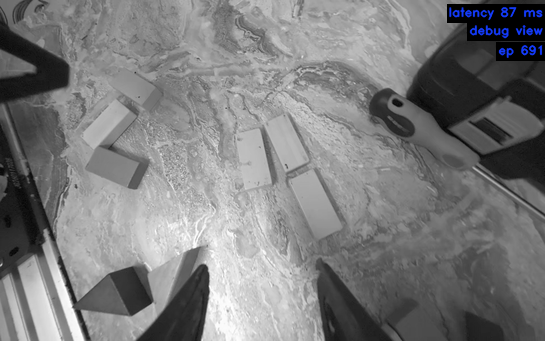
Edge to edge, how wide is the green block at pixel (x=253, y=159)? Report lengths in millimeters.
29 millimeters.
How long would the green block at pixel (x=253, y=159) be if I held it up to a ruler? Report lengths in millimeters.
61 millimeters.
